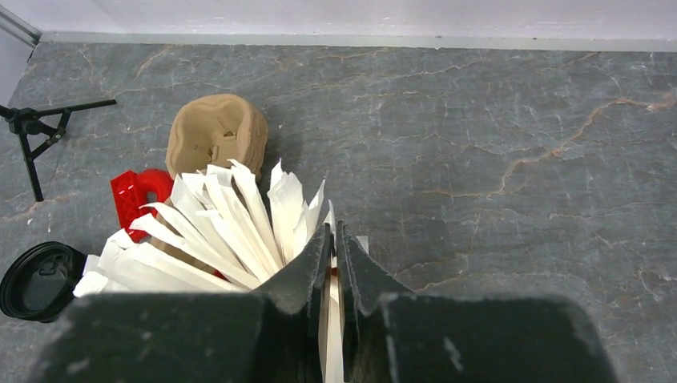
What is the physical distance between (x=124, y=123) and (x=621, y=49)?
645 mm

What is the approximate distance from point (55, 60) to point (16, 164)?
7.95 inches

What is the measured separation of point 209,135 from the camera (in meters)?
0.419

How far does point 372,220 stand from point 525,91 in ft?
0.711

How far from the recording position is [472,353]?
3.0 cm

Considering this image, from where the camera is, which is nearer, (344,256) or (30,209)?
(344,256)

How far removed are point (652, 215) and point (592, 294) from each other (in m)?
0.091

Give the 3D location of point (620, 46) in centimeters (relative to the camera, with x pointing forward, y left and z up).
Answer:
(36.1, -29.5, 15.2)

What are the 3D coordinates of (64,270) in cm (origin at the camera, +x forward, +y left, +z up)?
(42.4, 34.0, -9.8)

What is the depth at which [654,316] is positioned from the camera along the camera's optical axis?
0.947ft

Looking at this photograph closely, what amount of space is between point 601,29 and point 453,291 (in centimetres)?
32.0

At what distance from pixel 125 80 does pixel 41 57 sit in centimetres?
23.5

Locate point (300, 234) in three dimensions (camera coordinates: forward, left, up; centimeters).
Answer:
(16.0, 1.8, -2.0)

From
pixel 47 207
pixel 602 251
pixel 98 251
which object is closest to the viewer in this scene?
pixel 602 251

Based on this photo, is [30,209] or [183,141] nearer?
[183,141]

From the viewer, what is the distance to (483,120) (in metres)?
0.377

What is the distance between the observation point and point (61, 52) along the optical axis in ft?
2.050

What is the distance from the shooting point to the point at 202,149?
0.409 m

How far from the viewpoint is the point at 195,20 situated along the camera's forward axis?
523mm

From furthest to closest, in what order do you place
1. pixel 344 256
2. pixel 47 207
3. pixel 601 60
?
pixel 47 207
pixel 601 60
pixel 344 256

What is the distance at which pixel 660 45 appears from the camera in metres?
0.351

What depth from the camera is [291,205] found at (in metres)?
0.166

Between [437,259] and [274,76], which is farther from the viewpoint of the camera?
[274,76]
